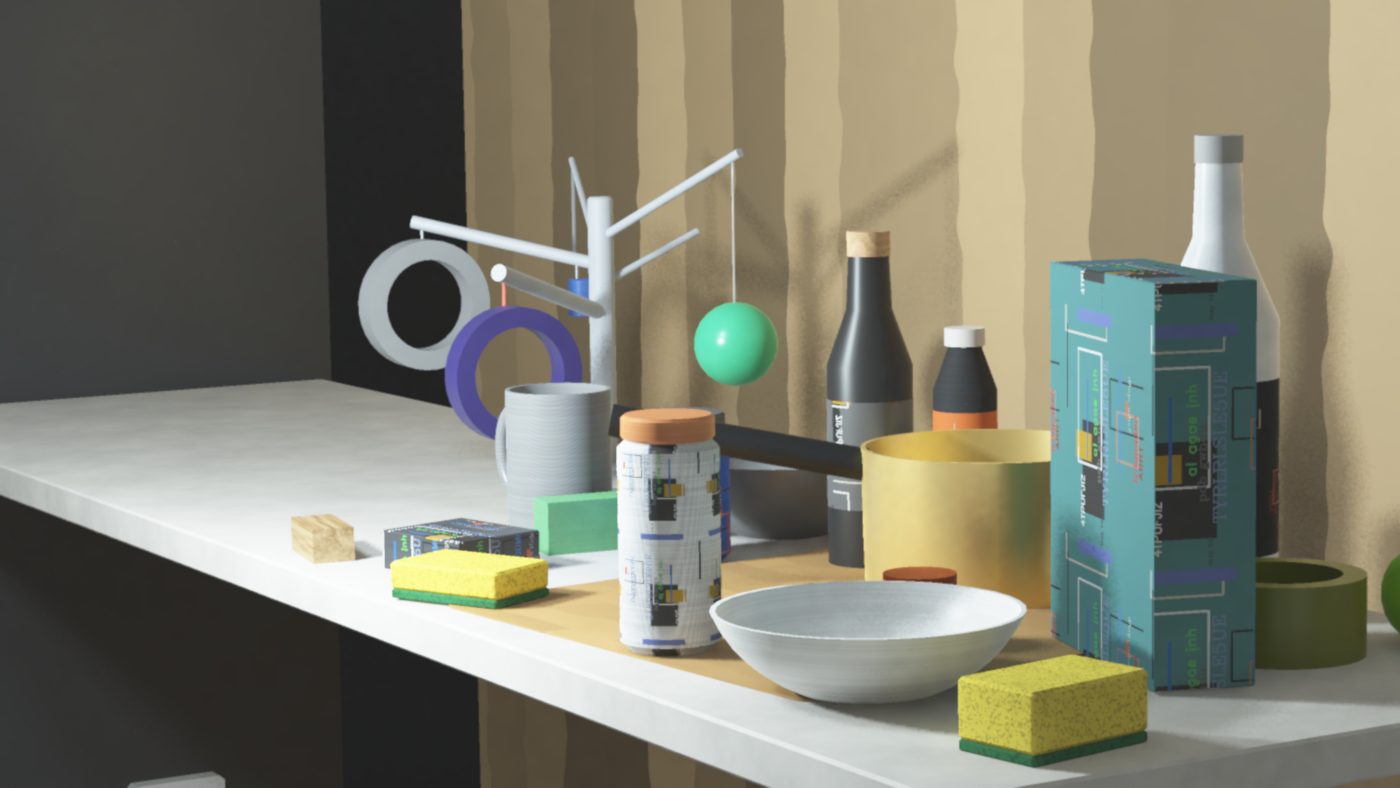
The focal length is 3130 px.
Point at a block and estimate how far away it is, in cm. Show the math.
Location: (577, 523)
Edges: (574, 494), (579, 552)
Apparent size = √((579 − 574)² + (552 − 494)²) = 58 px
True size ≈ 4.2 cm
Depth = focal length × true size ÷ apparent size = 3130 × 4.2 ÷ 58 = 226.7 cm
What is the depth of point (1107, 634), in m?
1.816
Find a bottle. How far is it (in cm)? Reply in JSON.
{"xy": [864, 383], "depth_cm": 214.5}
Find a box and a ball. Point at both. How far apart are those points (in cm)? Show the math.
Box: at (1154, 469), depth ≈ 173.3 cm
Ball: at (736, 344), depth ≈ 246.5 cm
Difference across the image ≈ 23.7 cm
Depth difference = 246.5 − 173.3 = 73.2 cm
Distance = √(difference across the image² + depth difference²) = √(23.7² + 73.2²) = 76.9 cm
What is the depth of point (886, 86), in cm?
275.6
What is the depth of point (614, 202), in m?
3.198
